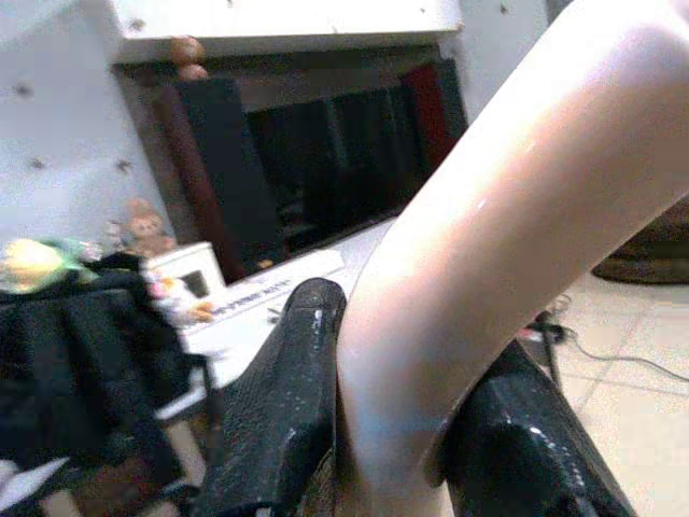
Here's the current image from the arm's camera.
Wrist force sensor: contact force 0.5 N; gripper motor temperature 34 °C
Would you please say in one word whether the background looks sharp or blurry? Blurry
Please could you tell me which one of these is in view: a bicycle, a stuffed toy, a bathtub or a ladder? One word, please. Toy
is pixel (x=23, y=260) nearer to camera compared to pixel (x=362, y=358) No.
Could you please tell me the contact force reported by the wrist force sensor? 0.5 N
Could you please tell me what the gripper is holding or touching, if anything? A pale, smooth, curved object
